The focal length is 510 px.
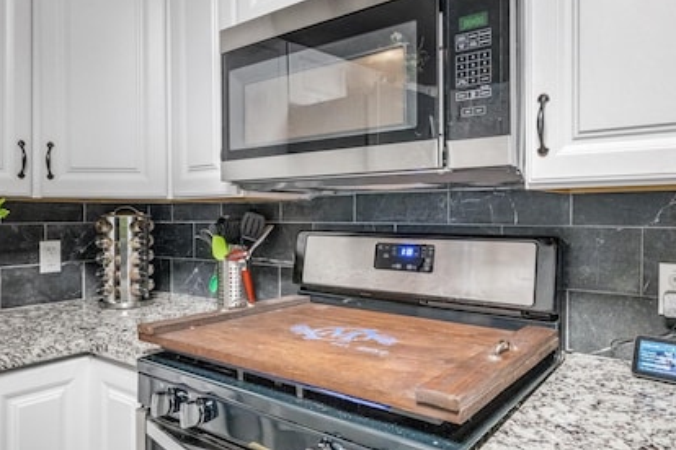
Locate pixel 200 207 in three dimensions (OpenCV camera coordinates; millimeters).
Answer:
(-565, -70, 2041)

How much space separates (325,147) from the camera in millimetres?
1207

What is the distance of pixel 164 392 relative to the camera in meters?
1.12

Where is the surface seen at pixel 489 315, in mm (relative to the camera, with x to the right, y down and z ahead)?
(373, 225, 1287)

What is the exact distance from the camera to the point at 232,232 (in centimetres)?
186

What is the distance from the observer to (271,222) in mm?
1803

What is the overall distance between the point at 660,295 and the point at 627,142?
1.34 feet

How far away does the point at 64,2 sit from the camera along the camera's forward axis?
1627mm

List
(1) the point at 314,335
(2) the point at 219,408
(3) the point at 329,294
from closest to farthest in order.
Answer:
(2) the point at 219,408
(1) the point at 314,335
(3) the point at 329,294

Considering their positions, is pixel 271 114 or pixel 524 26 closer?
pixel 524 26

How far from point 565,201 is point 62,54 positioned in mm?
1597

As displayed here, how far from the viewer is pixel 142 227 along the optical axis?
76.9 inches

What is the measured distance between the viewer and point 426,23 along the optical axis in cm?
106

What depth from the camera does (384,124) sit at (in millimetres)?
1118

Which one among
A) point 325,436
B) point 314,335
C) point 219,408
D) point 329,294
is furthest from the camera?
point 329,294

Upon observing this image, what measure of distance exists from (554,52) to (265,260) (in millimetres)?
1164

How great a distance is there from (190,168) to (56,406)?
0.80 m

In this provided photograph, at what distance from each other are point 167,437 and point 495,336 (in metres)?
0.78

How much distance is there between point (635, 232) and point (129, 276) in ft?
5.35

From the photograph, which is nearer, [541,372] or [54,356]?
[541,372]

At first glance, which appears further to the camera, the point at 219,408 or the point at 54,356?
the point at 54,356

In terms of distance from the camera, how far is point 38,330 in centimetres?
152

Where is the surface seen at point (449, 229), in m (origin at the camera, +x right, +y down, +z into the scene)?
(0.31, 0.01, 1.44)
